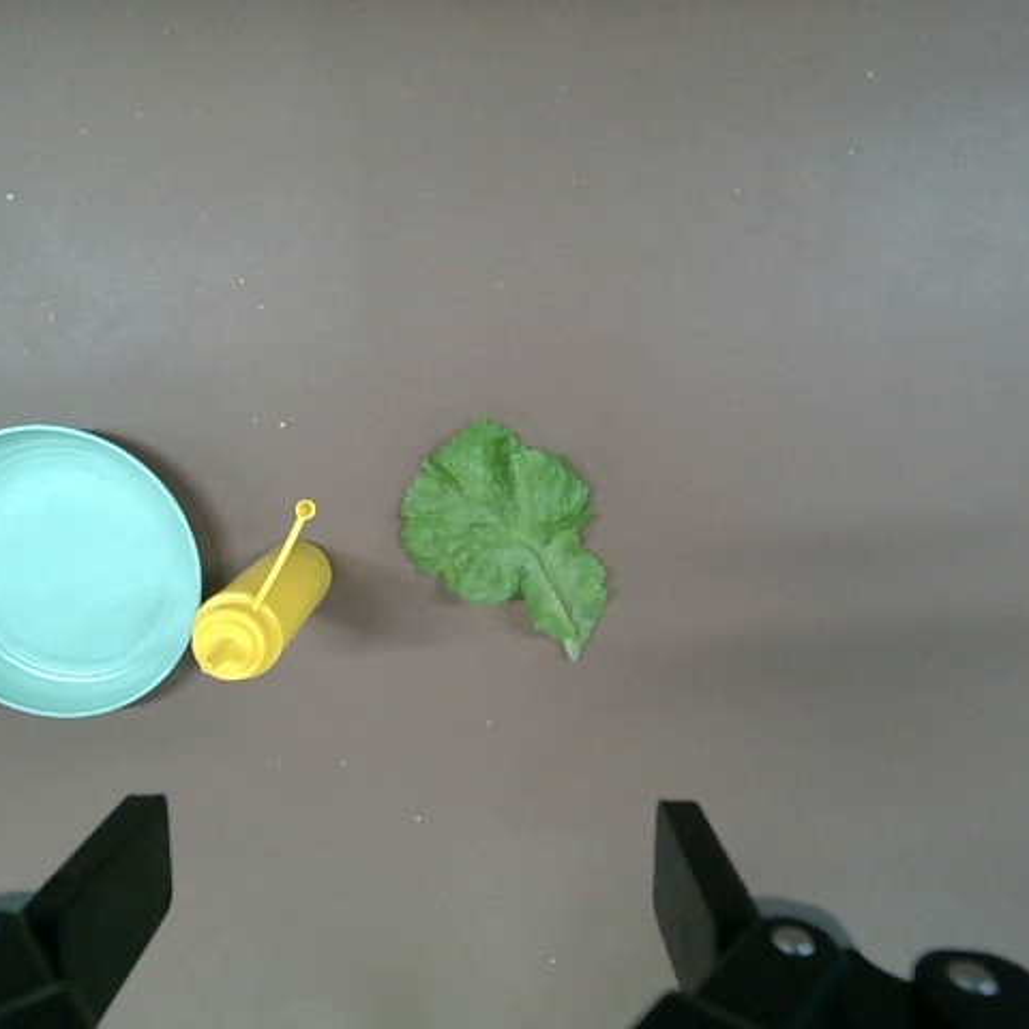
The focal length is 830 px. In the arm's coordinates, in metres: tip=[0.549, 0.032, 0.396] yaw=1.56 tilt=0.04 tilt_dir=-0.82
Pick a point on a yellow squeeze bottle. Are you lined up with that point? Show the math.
Yellow squeeze bottle: pixel (247, 622)
Spot straight below the gripper: (469, 525)
Error right in the picture ~ -0.107 m
Error up in the picture ~ -0.026 m
Picture right, in the arm's axes = (cos(yaw), sin(yaw)) = (cos(1.56), sin(1.56)) = (0.011, 1.000)
Picture up, in the arm's axes = (-sin(yaw), cos(yaw)) = (-1.000, 0.011)
Move = error right * picture right + error up * picture up = -0.107 * (0.011, 1.000) + (-0.026) * (-1.000, 0.011) = (0.025, -0.107) m
Goal = tip + move = (0.549, 0.032) + (0.025, -0.107) = (0.574, -0.075) m
Length of the move = sqrt(0.025**2 + (-0.107)**2) = 0.110 m
Lined up (within 0.02 m)? 0.110 >= 0.02, so no
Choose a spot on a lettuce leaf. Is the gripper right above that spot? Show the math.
Lettuce leaf: pixel (496, 509)
Spot straight below the gripper: (469, 525)
Error right in the picture ~ 0.018 m
Error up in the picture ~ 0.010 m
Picture right, in the arm's axes = (cos(yaw), sin(yaw)) = (cos(1.56), sin(1.56)) = (0.011, 1.000)
Picture up, in the arm's axes = (-sin(yaw), cos(yaw)) = (-1.000, 0.011)
Move = error right * picture right + error up * picture up = 0.018 * (0.011, 1.000) + 0.010 * (-1.000, 0.011) = (-0.010, 0.018) m
Goal = tip + move = (0.549, 0.032) + (-0.010, 0.018) = (0.539, 0.050) m
Length of the move = sqrt((-0.010)**2 + 0.018**2) = 0.021 m
Lined up (within 0.02 m)? 0.021 >= 0.02, so no
